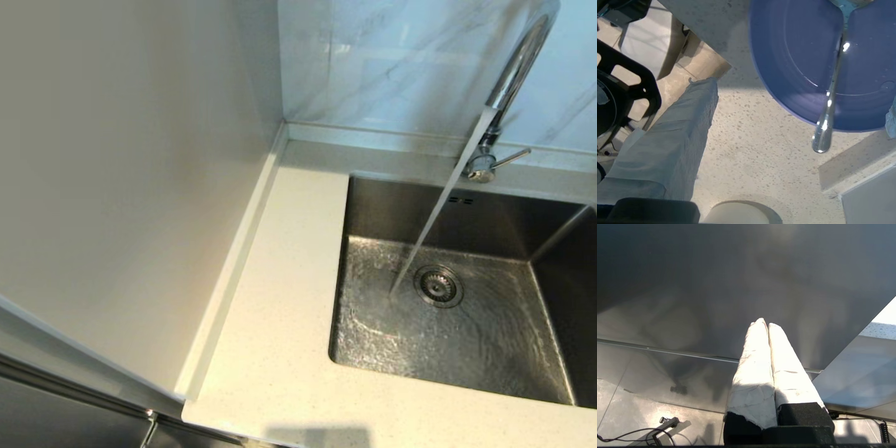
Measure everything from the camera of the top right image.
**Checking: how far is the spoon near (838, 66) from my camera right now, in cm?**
That's 22.4cm.

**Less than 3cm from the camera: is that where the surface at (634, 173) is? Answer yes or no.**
No

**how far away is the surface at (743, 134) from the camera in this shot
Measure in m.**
About 0.306m.

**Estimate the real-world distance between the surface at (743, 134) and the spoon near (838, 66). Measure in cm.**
About 14.2cm apart.

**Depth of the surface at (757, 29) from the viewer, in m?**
It's about 0.214m away.

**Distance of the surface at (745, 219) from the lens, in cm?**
I'd say 37.3cm.

